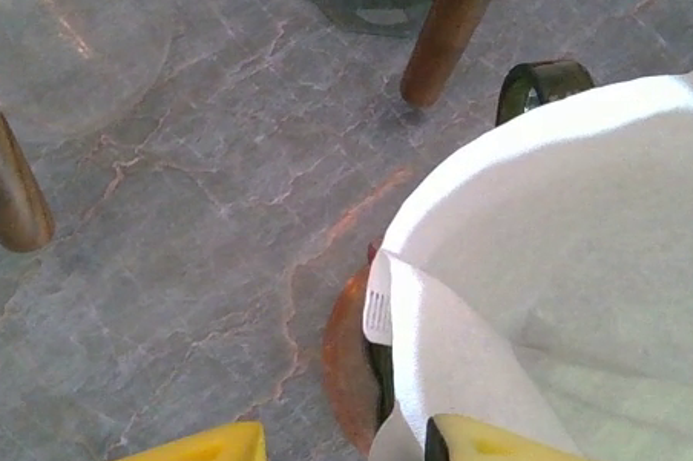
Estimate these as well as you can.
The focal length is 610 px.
Is the strip of image to the left of the white paper coffee filter at (623, 253) wider than the strip to its right? yes
Seen from the wrist camera, if the arm fetches the white paper coffee filter at (623, 253) and brings it back to the gripper's starting point, is the trip out a move to the left? no
